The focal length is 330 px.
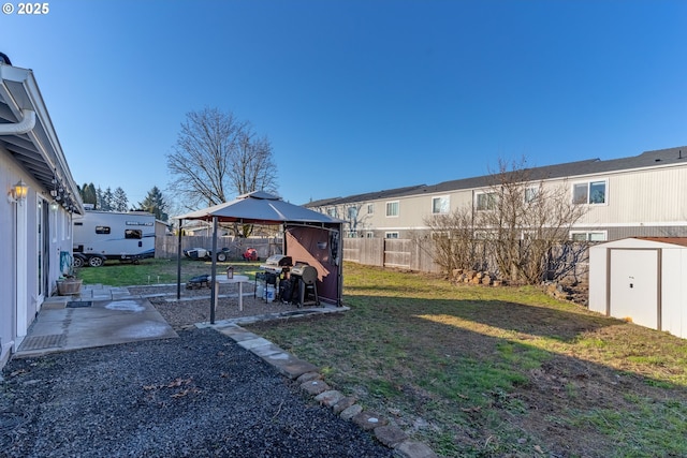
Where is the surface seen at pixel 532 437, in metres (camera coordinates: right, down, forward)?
(1.48, 1.63, 2.59)

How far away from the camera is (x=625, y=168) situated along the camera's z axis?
13.2m

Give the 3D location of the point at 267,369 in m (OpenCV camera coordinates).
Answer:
(-0.83, 1.54, 3.63)

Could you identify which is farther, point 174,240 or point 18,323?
point 174,240

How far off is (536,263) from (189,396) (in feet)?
37.0

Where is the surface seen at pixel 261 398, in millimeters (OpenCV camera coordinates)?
(-726, 1500, 2938)

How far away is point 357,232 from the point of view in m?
24.4

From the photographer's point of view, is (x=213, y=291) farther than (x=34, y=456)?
Yes

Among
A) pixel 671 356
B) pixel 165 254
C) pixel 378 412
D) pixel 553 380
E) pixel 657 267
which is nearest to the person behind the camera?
pixel 378 412

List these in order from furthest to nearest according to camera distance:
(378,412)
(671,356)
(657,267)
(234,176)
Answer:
(234,176)
(657,267)
(671,356)
(378,412)

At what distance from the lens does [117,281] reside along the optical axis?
1047cm

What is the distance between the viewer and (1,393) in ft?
9.60

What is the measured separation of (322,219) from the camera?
23.2ft

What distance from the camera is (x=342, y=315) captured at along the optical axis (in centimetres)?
668

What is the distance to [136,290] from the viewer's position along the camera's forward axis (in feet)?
29.0

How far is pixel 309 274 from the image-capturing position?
7.27m

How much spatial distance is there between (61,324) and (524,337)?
747 cm

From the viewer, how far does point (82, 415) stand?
259 centimetres

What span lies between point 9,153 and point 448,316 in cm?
727

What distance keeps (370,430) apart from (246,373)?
1612 millimetres

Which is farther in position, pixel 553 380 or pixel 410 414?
pixel 553 380

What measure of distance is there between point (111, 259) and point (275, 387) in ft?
53.0

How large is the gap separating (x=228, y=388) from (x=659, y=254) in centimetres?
777
